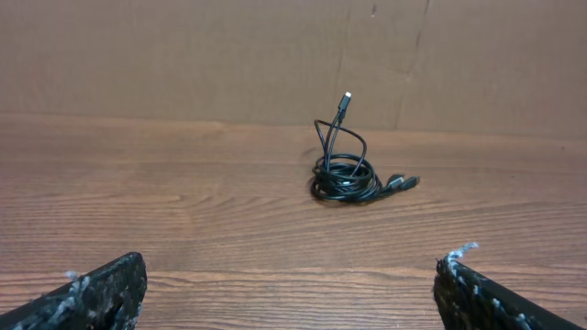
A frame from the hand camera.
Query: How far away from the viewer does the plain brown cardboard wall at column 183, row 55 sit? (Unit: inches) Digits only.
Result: 21.2
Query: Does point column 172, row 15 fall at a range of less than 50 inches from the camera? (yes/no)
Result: yes
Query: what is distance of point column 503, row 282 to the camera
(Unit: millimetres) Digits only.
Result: 310
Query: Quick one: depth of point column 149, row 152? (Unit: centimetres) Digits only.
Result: 47.7
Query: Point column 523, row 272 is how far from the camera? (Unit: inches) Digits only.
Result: 12.8
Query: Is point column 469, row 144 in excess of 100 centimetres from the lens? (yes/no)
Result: no
